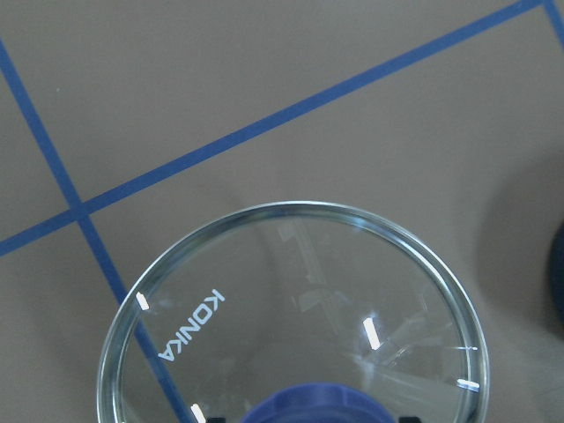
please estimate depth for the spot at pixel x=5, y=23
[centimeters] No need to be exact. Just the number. 30
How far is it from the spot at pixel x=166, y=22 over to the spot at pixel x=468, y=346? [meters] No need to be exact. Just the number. 0.29
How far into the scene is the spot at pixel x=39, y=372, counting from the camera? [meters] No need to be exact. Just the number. 0.31
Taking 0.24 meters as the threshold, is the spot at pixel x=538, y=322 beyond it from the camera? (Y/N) Y.
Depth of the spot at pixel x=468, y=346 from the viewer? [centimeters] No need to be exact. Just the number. 21
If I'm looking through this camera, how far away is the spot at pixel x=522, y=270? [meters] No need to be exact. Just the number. 0.32
